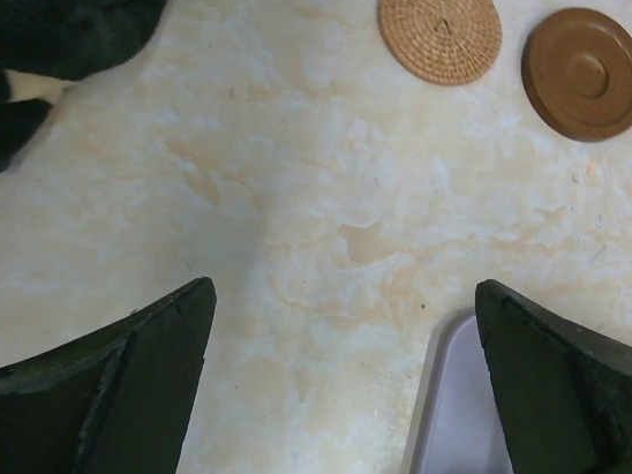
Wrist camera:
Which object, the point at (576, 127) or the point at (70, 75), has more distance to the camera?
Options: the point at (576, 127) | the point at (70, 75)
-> the point at (576, 127)
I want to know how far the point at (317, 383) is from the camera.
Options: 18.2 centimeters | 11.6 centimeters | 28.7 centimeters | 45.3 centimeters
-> 28.7 centimeters
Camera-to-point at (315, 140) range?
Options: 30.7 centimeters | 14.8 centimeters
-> 30.7 centimeters
